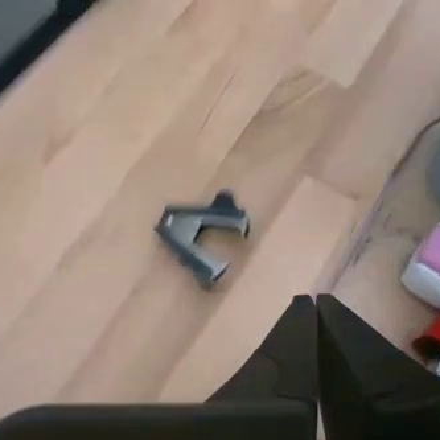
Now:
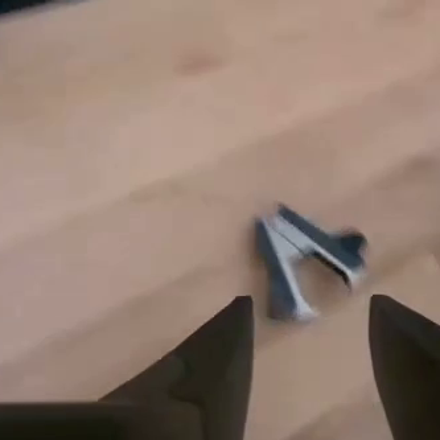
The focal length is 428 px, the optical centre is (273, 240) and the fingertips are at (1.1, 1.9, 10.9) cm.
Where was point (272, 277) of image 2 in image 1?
[186, 260]
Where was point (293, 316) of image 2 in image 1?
[214, 278]
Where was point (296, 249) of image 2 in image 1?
[194, 231]
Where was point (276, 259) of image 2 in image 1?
[182, 248]
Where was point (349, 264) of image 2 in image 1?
[234, 217]
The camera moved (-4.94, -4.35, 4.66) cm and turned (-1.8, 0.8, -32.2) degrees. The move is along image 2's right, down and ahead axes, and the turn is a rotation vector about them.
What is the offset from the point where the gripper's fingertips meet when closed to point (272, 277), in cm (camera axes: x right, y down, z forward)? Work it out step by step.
Same point in image 1: (186, 260)
Lens distortion: small
Without the rotation = (186, 260) rotated by (1.8, -0.8, 32.2) degrees = (186, 196)
Parallax in x = 186 − 272 = -86 px
Pixels from centre = 186 − 273 = -87 px
Depth = (focal length × move right − pixels from centre × move ahead) / parallax = (428 × (-4.94) − (-87) × 4.66) / (-86) = (-2114.32 − (-405.42)) / (-86) = -1708.9 / (-86) = 19.9 cm
Right of the camera = (x − centre x) × depth / focal length = (272 − 273) × 19.9 / 428 = 0.0 cm
Down from the camera = (y − centre y) × depth / focal length = (277 − 240) × 19.9 / 428 = 1.7 cm
Offset = (right, down, depth) − fingertips = (0.0, 1.7, 19.9) − (1.1, 1.9, 10.9) = (-1.1, -0.2, 9.0) cm
Between the fingers? no
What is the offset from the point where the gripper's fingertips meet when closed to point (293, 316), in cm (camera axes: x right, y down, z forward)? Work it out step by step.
Same point in image 1: (214, 278)
Lens distortion: small
Without the rotation = (214, 278) rotated by (1.8, -0.8, 32.2) degrees = (201, 226)
Parallax in x = 201 − 293 = -92 px
Pixels from centre = 201 − 273 = -72 px
Depth = (focal length × move right − pixels from centre × move ahead) / parallax = (428 × (-4.94) − (-72) × 4.66) / (-92) = (-2114.32 − (-335.52)) / (-92) = -1778.8 / (-92) = 19.3 cm
Right of the camera = (x − centre x) × depth / focal length = (293 − 273) × 19.3 / 428 = 0.9 cm
Down from the camera = (y − centre y) × depth / focal length = (316 − 240) × 19.3 / 428 = 3.4 cm
Offset = (right, down, depth) − fingertips = (0.9, 3.4, 19.3) − (1.1, 1.9, 10.9) = (-0.2, 1.5, 8.4) cm
Between the fingers? no
